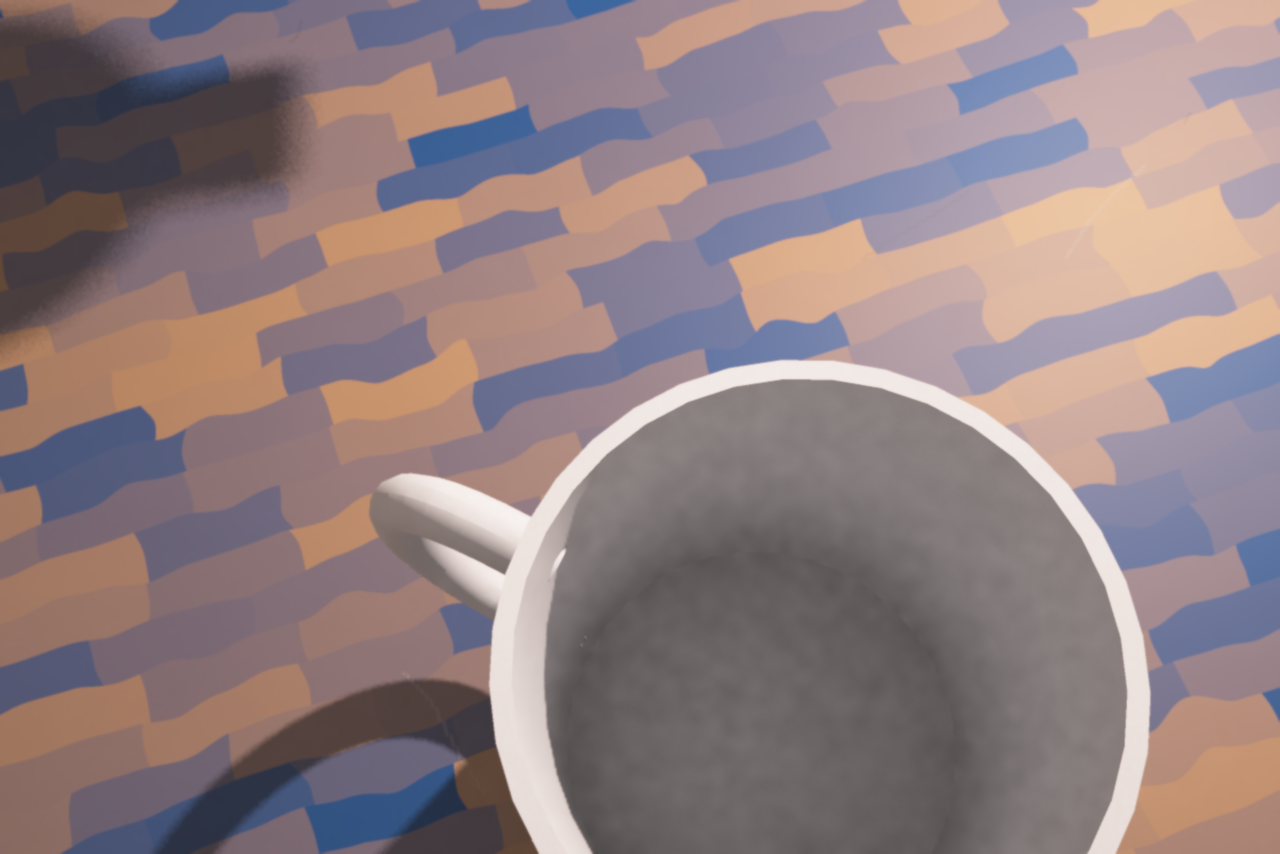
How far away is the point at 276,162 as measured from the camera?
1.047 ft

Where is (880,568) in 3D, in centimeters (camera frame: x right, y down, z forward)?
(5.1, 3.0, 25.5)

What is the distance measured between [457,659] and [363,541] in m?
0.04

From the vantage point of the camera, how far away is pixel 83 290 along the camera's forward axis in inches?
12.08

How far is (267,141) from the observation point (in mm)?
321

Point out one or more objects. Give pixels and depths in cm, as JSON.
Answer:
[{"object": "mug", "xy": [799, 628], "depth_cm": 26.9}]

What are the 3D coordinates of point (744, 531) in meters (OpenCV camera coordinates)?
(0.022, 0.022, 0.259)

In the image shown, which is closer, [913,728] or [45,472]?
[913,728]

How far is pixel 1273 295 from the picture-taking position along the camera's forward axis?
0.30m

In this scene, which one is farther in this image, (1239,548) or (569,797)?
(1239,548)

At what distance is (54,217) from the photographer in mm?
315

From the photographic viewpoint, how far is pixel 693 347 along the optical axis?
0.30m

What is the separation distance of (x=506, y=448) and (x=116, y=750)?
0.11m

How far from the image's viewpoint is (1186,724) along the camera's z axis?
26.4 cm

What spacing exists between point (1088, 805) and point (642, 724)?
0.12 metres

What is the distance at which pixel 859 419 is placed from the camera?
0.630 ft

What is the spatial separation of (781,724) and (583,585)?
6.9 centimetres

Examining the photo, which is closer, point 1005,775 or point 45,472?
point 1005,775
